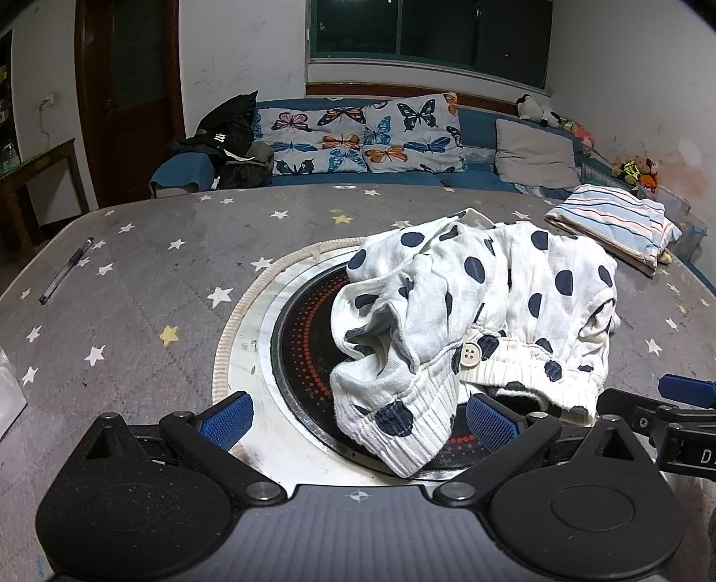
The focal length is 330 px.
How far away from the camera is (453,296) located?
18.4 centimetres

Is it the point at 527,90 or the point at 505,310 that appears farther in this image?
the point at 527,90

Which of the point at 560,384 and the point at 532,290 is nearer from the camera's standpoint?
the point at 560,384

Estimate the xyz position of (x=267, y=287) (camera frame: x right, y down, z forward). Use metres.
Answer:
(-0.084, -0.024, 0.296)

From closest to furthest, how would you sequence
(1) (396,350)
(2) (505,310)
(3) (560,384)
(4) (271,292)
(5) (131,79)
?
(1) (396,350)
(3) (560,384)
(2) (505,310)
(4) (271,292)
(5) (131,79)

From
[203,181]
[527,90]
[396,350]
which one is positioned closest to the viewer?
[396,350]

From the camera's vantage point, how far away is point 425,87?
199.4 cm

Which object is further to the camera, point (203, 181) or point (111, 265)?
point (203, 181)

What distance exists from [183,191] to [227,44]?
1105 millimetres

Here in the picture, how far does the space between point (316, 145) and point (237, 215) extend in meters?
1.35

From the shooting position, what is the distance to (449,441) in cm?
18.7

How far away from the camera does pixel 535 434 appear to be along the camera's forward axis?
0.267ft

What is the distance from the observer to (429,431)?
0.16 metres

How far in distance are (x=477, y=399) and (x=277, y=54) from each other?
2094 mm

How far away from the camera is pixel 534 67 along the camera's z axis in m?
2.00

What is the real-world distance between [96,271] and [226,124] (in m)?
1.56

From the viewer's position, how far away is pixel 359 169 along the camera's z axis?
1.55 metres

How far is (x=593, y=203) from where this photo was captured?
0.45 meters

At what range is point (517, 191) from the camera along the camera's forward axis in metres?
1.55

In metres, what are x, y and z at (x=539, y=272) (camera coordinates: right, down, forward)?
(0.143, -0.033, 0.236)

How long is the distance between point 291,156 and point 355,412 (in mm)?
1626

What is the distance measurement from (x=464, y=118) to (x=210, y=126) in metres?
1.45

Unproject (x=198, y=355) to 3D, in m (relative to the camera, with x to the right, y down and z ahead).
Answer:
(-0.121, 0.032, 0.228)
